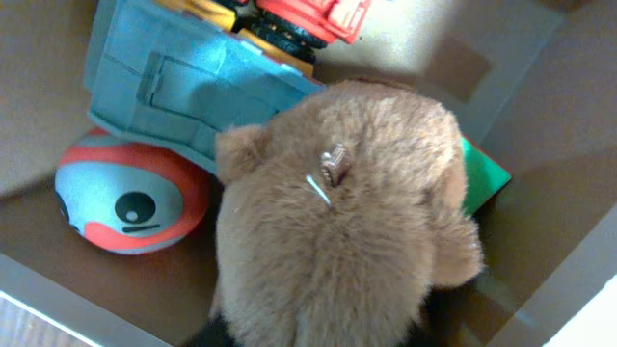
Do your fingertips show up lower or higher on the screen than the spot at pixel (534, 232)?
Lower
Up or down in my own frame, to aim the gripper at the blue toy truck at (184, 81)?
Up
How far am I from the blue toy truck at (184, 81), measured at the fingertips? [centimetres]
About 7.5 cm
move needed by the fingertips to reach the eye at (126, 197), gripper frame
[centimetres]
Left by 6.7 cm, up by 1.4 cm, forward by 2.8 cm
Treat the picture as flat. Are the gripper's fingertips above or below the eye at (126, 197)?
Below
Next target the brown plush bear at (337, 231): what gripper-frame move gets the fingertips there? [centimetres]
Right by 0.7 cm, up by 3.1 cm, back by 1.5 cm
